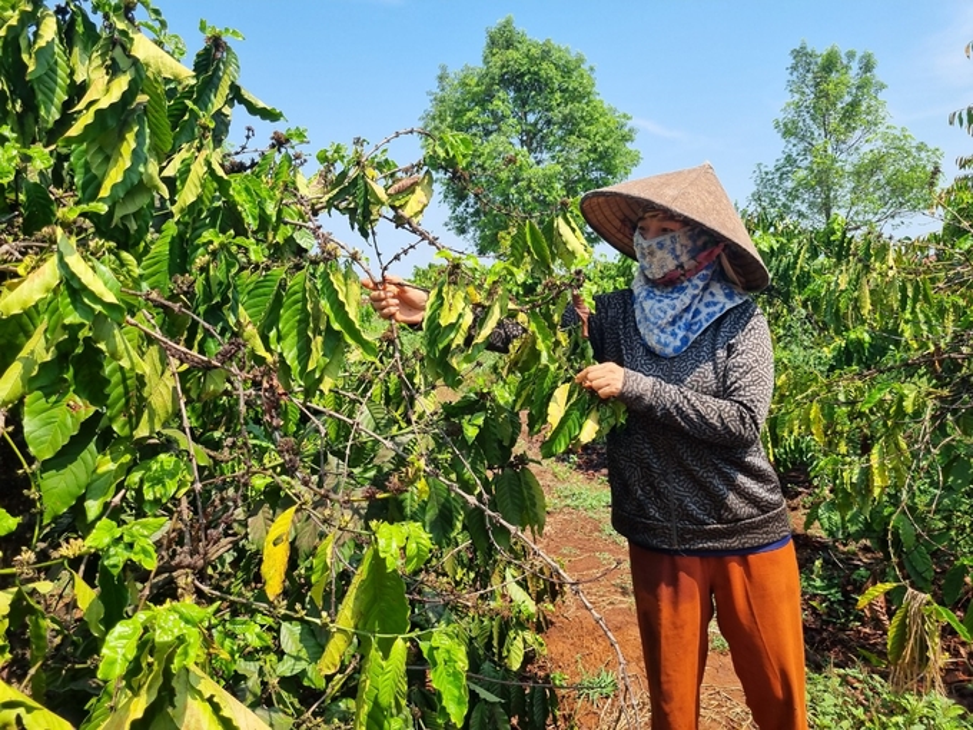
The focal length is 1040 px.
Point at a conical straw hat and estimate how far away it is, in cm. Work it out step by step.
Position in the image: (680, 203)
Edges: (591, 191), (756, 246)
Size in pixels = √((756 - 591)² + (246 - 191)²) = 174 px
Physical size ≈ 39.2 cm
Depth = focal length × physical size / size in pixels = 1040 × 39.2 / 174 = 234.3 cm
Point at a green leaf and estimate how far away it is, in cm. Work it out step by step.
Position in the image: (368, 610)
Edges: (326, 674), (392, 570)
Size in pixels = √((392 - 326)² + (674 - 570)²) = 123 px
Physical size ≈ 18.8 cm
Depth = focal length × physical size / size in pixels = 1040 × 18.8 / 123 = 159.0 cm
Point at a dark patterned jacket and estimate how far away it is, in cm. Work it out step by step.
Position in the image: (691, 432)
Edges: (628, 289), (717, 550)
Size in pixels = √((717 - 628)² + (550 - 289)²) = 276 px
Physical size ≈ 60.2 cm
Depth = focal length × physical size / size in pixels = 1040 × 60.2 / 276 = 226.8 cm
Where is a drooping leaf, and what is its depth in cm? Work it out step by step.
Position in the image: (47, 69)
Edges: (45, 7), (50, 126)
Size in pixels = √((50 - 45)² + (126 - 7)²) = 119 px
Physical size ≈ 21.5 cm
Depth = focal length × physical size / size in pixels = 1040 × 21.5 / 119 = 187.9 cm
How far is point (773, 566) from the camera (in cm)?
228.9
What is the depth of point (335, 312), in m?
1.775
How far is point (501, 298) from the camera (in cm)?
204.1
